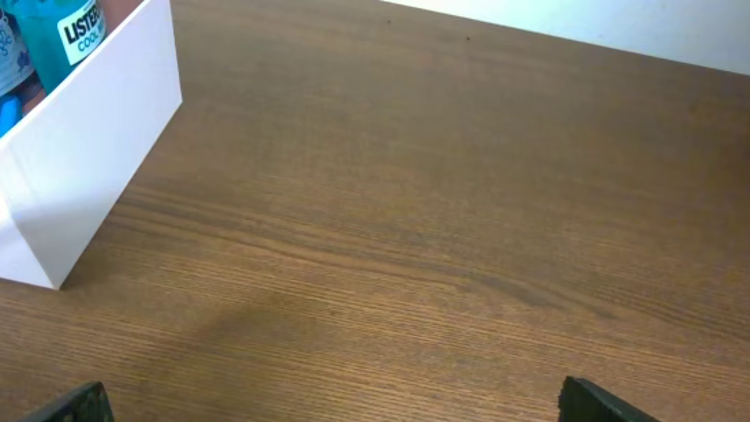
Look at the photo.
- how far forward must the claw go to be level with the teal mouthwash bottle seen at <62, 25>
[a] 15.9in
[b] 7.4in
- [b] 7.4in
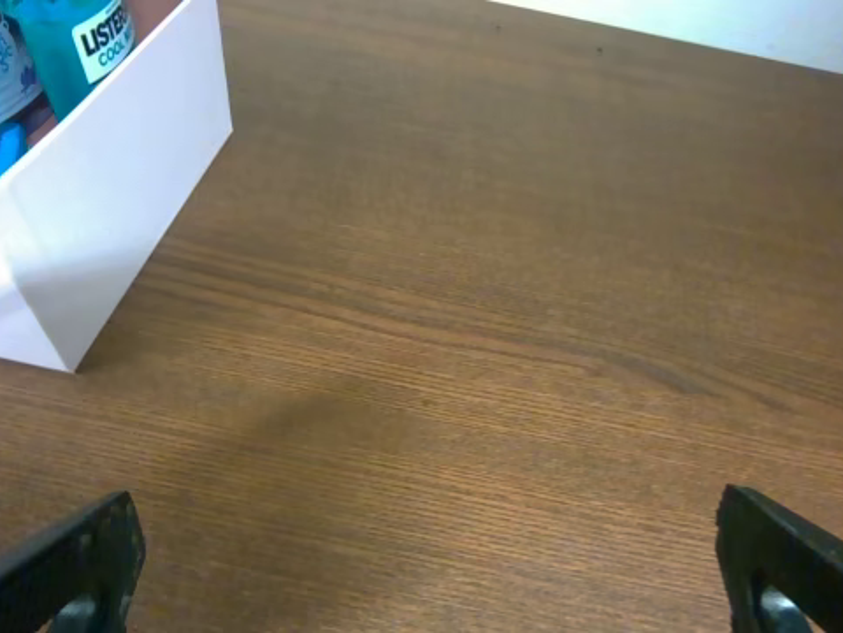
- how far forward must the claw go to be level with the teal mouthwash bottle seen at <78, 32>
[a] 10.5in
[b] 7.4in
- [b] 7.4in
